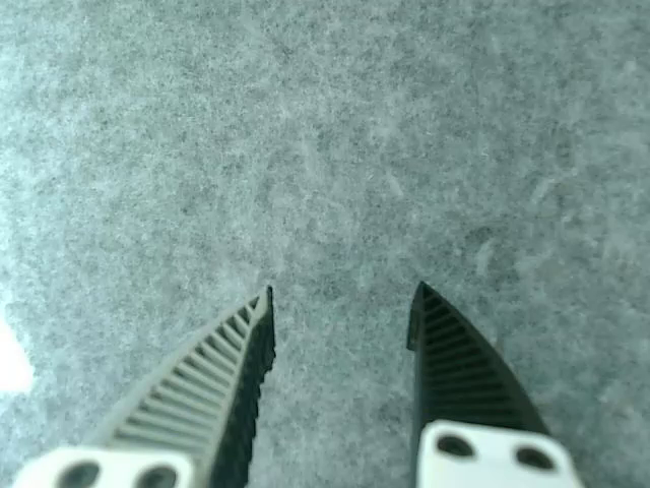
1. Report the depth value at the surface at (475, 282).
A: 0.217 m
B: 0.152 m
B
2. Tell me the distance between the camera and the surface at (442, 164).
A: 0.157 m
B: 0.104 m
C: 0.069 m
A
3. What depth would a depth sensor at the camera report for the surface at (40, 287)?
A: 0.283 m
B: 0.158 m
B
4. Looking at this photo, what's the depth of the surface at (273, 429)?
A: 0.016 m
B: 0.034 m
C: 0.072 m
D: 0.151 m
D
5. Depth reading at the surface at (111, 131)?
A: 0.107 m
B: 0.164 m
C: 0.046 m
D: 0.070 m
B
